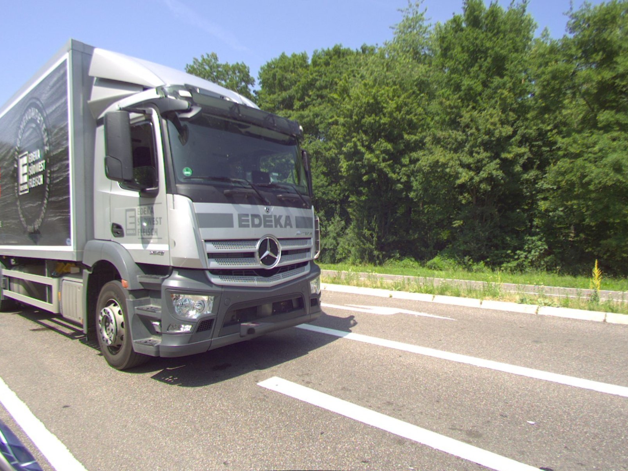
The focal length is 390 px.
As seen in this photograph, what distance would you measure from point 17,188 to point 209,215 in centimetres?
446

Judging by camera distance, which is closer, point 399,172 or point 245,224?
point 245,224

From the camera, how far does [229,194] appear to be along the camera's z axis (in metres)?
4.21

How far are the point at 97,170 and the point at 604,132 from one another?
21.7m

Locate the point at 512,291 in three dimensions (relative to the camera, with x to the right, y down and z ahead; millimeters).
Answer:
(4217, 1160, 8412)

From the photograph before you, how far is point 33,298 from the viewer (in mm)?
6233

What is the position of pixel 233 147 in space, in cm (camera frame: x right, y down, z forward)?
(-131, -139, 634)

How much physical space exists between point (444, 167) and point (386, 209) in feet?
20.5

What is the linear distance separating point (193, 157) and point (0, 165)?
418 centimetres

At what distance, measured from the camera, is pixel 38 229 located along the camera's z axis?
19.0 ft

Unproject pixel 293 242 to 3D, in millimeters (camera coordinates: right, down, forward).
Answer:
(-267, 83, 4943)

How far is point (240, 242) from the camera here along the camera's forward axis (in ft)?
14.0

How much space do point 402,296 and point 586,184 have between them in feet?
50.5

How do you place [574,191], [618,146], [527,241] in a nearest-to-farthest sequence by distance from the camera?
1. [618,146]
2. [574,191]
3. [527,241]

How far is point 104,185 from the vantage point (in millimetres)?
4654

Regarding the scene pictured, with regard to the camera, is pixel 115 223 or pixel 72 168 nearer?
pixel 115 223

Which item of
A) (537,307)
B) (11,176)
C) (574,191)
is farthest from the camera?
(574,191)

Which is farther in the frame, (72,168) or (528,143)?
(528,143)

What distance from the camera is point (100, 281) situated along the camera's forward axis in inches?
177

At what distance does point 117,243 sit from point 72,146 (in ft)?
5.03

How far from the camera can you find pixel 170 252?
375 cm

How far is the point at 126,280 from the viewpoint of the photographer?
5309mm

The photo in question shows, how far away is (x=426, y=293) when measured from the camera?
8.91 meters
